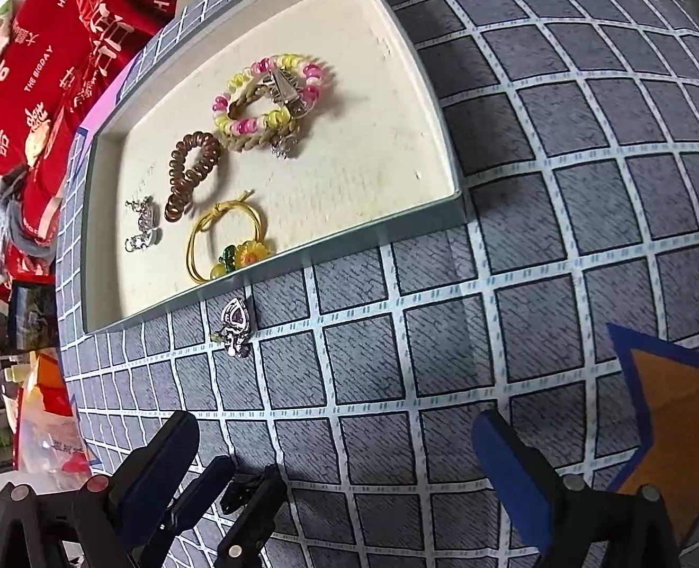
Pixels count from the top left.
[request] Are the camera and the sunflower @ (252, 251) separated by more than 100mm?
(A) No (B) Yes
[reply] (B) Yes
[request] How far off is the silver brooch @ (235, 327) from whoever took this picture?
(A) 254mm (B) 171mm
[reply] (B) 171mm
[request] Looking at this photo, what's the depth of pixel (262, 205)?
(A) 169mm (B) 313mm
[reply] (A) 169mm
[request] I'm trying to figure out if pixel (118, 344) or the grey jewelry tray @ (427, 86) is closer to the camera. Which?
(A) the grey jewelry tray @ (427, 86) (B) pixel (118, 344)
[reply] (A) the grey jewelry tray @ (427, 86)
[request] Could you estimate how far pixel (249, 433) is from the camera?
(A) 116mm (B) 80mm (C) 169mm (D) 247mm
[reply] (C) 169mm
